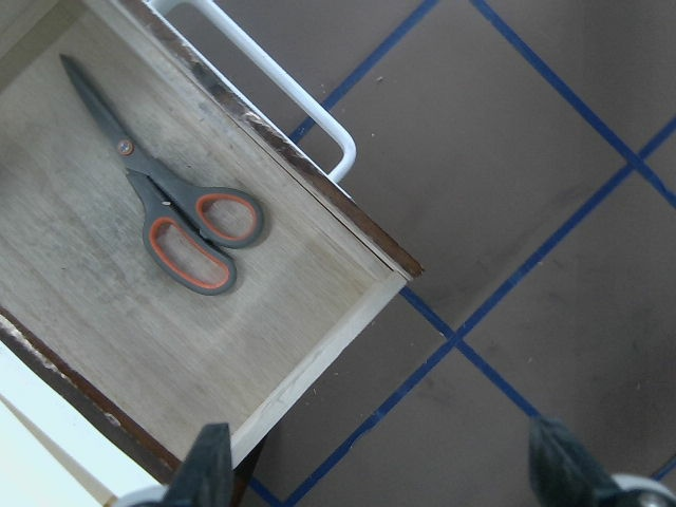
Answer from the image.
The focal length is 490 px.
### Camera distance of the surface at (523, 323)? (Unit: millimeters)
469 millimeters

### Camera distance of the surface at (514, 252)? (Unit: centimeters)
46.5 centimeters

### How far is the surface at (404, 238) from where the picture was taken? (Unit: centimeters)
46.7 centimeters

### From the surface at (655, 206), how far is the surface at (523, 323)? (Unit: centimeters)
16.6 centimeters

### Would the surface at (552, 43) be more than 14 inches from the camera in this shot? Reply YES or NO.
YES

